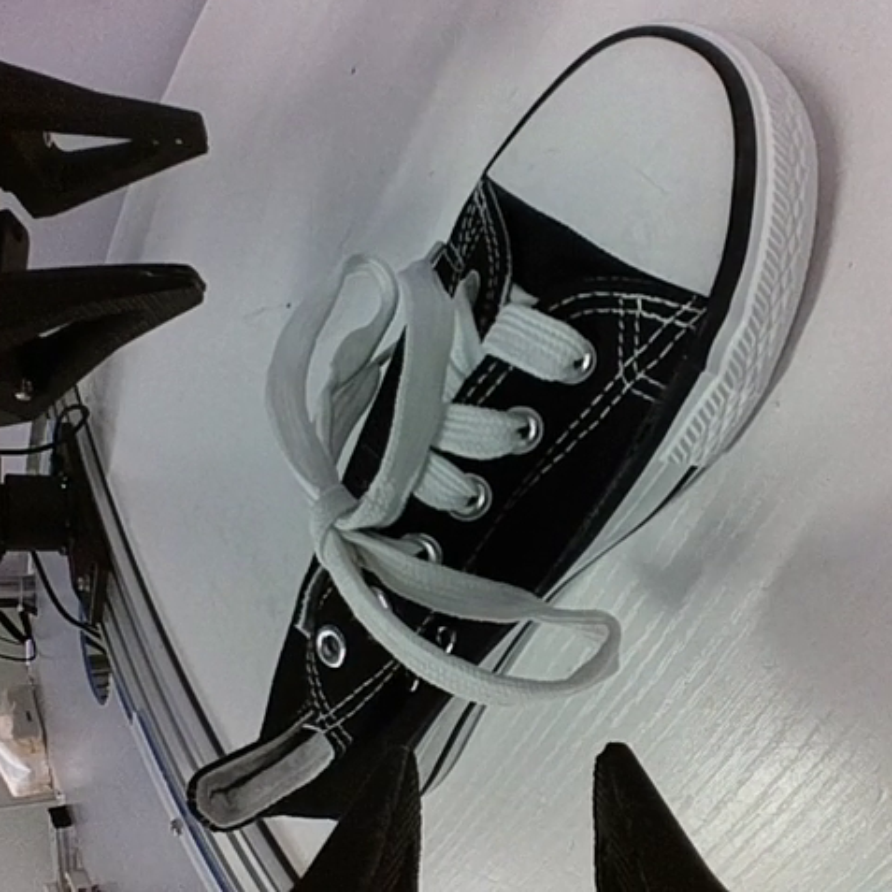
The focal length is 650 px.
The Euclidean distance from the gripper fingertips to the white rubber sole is 75 millimeters.
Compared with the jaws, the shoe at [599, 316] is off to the right.
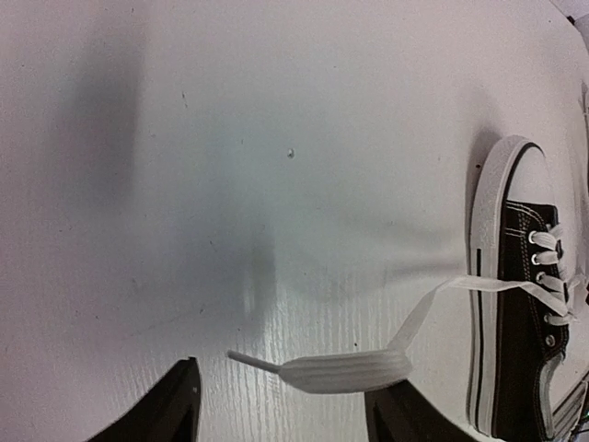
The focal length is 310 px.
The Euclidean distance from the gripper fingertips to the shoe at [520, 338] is 195 millimeters.
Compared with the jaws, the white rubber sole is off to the right.
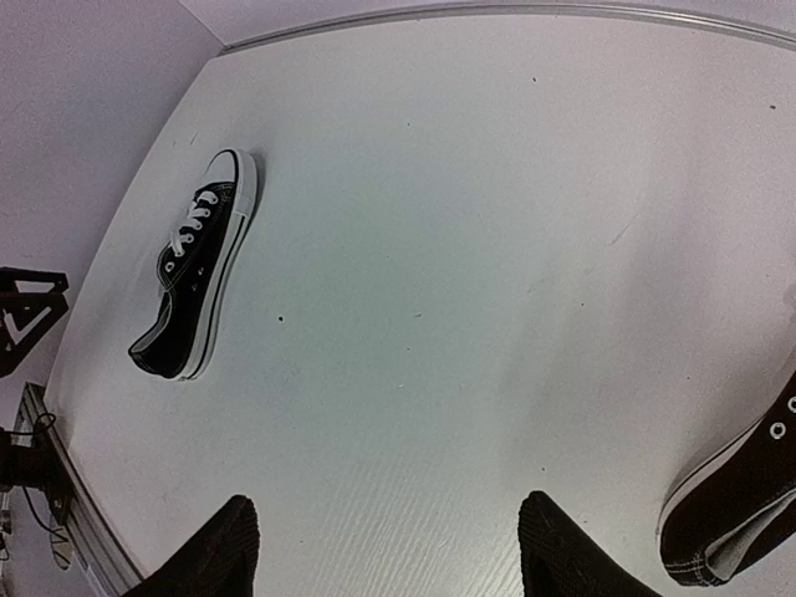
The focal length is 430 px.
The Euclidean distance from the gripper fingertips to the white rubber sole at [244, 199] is 387 millimeters.
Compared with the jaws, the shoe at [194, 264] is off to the left.
